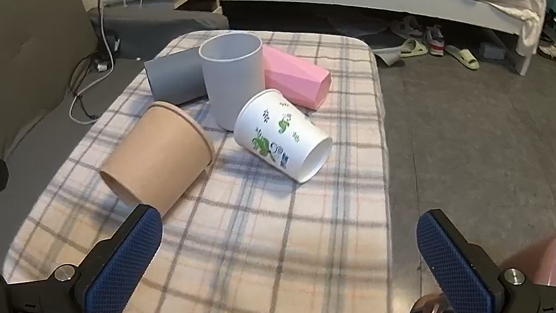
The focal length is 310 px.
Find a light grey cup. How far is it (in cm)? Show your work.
Location: (234, 79)
Edge pixels: (205, 87), (264, 75)
Span in pixels = √((264 − 205)² + (87 − 75)²) = 60 px
Physical span ≈ 6.7 cm
Depth = focal length × physical span / span in pixels = 310 × 6.7 / 60 = 34.6 cm
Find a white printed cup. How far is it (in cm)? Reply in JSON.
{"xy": [284, 134], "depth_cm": 28.3}
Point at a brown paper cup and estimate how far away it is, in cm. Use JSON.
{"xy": [158, 158], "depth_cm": 24.5}
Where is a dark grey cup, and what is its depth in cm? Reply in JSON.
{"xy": [175, 79], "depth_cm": 37.8}
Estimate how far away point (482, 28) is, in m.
1.77
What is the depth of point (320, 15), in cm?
188.3
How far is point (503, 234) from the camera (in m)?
0.74
